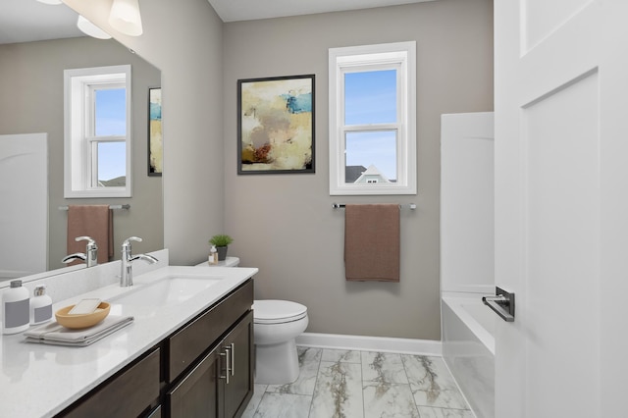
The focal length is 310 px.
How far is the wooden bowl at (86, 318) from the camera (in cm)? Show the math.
Opposite edges: (55, 319), (109, 313)
Actual span ≈ 15.0 cm
Span in the image = √((109 − 55)² + (319 − 313)²) = 54 px
Distance = focal length × actual span / span in the image = 310 × 15.0 / 54 = 86.1 cm
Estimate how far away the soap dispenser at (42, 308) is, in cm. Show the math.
Opposite edges: (41, 285), (41, 324)
Actual span ≈ 12.2 cm
Span in the image = 324 − 285 = 39 px
Distance = focal length × actual span / span in the image = 310 × 12.2 / 39 = 97.0 cm
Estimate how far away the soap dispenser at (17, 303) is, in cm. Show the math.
Opposite edges: (15, 279), (15, 333)
Actual span ≈ 15.6 cm
Span in the image = 333 − 279 = 54 px
Distance = focal length × actual span / span in the image = 310 × 15.6 / 54 = 89.6 cm
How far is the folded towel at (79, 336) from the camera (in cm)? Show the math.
Opposite edges: (24, 333), (133, 321)
Actual span ≈ 29.4 cm
Span in the image = √((133 − 24)² + (333 − 321)²) = 110 px
Distance = focal length × actual span / span in the image = 310 × 29.4 / 110 = 82.9 cm
